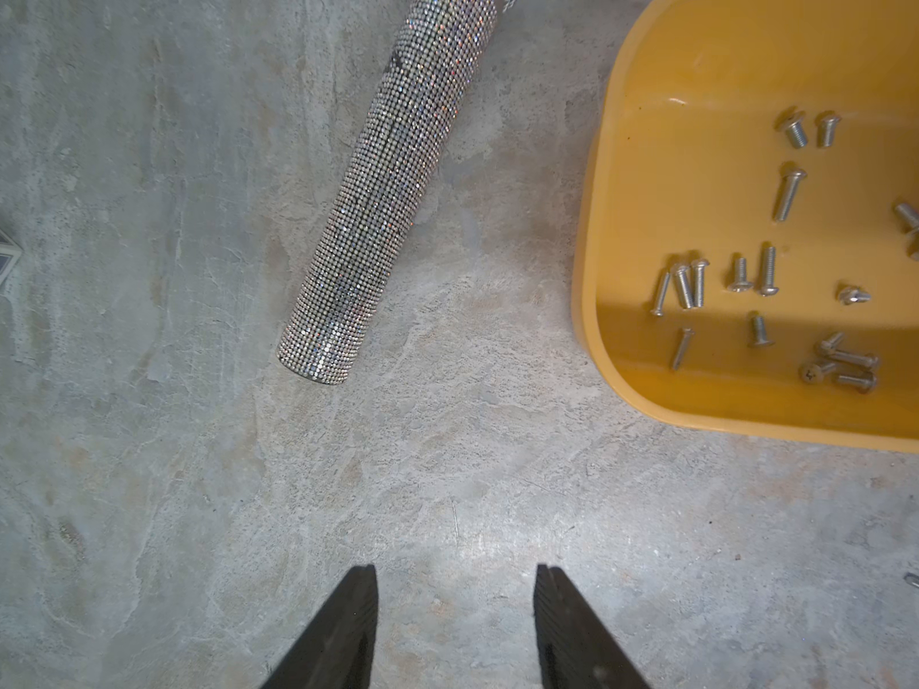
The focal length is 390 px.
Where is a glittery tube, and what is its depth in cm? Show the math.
Location: (393, 180)
Opposite edges: (349, 163), (422, 195)
Span in pixels = √((422 − 349)² + (195 − 163)²) = 80 px
Real span ≈ 3.6 cm
Depth = focal length × real span ÷ span in pixels = 390 × 3.6 ÷ 80 = 17.6 cm
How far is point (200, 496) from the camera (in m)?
0.236
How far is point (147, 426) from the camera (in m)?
0.232
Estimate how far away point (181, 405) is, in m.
0.230
